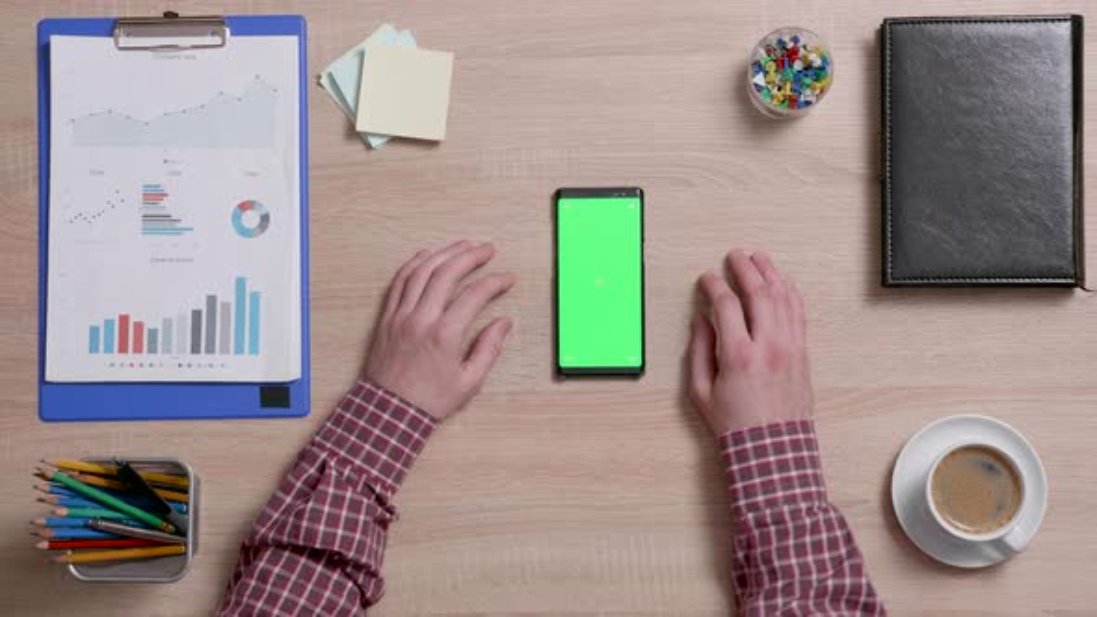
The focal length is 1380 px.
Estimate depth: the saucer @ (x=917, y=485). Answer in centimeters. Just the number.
115.6
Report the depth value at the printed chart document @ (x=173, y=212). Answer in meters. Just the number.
1.196
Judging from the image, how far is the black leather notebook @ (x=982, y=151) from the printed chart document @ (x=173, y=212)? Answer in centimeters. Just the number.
69.2
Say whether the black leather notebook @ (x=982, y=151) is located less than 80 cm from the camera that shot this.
No.
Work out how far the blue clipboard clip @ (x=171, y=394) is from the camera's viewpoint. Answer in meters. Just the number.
1.195
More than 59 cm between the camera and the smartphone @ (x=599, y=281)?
Yes.
